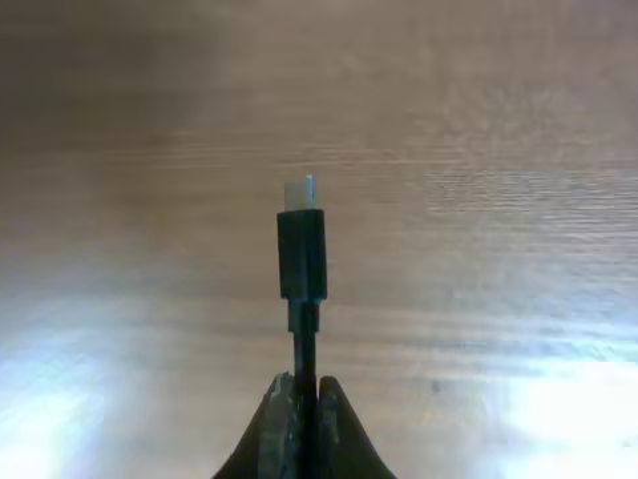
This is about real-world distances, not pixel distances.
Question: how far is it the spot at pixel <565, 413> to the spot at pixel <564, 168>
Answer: distance from the spot at pixel <565, 413> to the spot at pixel <564, 168> is roughly 109 mm

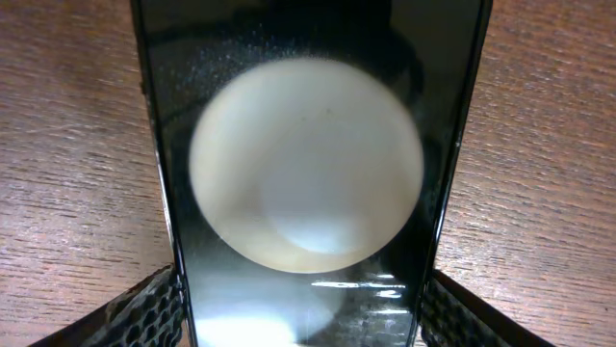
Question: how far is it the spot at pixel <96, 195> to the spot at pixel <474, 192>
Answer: distance from the spot at pixel <96, 195> to the spot at pixel <474, 192> is roughly 104 mm

